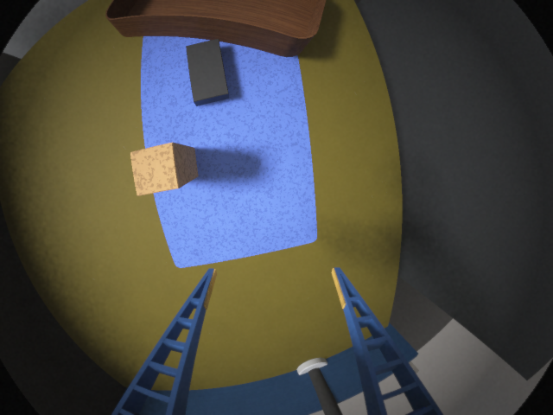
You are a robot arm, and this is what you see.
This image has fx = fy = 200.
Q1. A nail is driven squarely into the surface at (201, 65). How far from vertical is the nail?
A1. 0°

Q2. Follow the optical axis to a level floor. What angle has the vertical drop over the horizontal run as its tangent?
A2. 70°

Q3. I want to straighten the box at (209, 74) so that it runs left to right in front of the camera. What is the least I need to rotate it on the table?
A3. 78°

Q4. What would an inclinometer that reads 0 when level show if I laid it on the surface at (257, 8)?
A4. 0°

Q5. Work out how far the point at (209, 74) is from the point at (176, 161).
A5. 5.3 in

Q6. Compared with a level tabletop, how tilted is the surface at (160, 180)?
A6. 0°

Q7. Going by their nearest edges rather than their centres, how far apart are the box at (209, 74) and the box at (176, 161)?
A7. 2.2 in

